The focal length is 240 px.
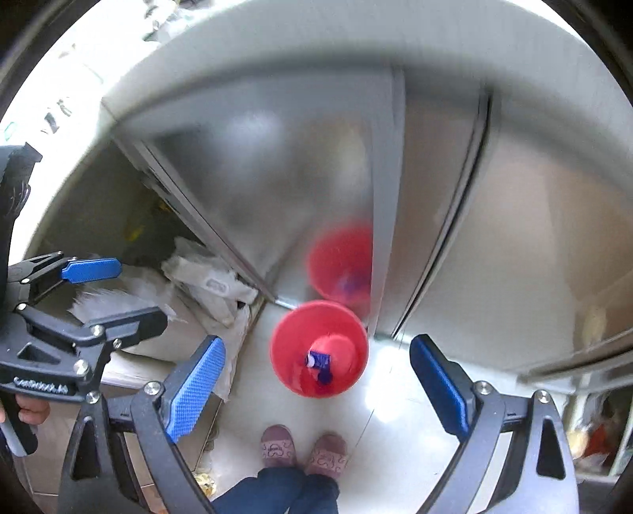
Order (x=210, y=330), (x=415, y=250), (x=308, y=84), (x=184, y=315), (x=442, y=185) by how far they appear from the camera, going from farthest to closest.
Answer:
(x=210, y=330) → (x=184, y=315) → (x=415, y=250) → (x=442, y=185) → (x=308, y=84)

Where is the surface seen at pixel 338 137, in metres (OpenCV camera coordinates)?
(0.013, -0.088, 0.143)

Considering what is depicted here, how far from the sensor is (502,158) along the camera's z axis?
10.0 centimetres

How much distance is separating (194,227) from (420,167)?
1.496 feet

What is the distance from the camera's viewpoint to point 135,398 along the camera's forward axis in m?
0.06

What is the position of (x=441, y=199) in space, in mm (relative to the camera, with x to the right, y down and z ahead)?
(91, -52, 157)

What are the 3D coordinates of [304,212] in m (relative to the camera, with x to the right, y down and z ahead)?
(-0.016, -0.062, 0.258)

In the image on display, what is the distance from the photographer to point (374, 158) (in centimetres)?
14.9

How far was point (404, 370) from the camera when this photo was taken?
0.69 metres

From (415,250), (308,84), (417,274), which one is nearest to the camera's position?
(308,84)

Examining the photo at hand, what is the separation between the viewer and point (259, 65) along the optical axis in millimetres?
98

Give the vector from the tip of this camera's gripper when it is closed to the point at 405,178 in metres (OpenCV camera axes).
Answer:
(0.061, -0.101, 0.027)

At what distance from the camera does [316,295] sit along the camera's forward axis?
1.846ft

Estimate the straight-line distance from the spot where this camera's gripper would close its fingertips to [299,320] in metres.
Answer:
0.47

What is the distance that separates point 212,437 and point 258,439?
180 millimetres

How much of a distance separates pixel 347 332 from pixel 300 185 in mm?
541

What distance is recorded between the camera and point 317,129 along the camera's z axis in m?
0.14

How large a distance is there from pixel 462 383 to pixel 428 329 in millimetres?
428

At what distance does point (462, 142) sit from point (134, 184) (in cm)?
56.5

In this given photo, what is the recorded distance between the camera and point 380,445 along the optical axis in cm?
59.5

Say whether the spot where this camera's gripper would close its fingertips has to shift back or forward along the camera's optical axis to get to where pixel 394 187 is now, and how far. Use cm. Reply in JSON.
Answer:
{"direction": "forward", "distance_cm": 3.7}

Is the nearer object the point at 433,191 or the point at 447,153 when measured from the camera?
the point at 447,153

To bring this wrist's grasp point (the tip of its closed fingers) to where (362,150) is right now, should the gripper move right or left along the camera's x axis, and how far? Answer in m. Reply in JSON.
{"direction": "right", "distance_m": 0.028}

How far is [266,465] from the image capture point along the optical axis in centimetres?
57.6

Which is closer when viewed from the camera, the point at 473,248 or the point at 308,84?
the point at 308,84

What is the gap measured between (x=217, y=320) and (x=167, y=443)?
687 mm
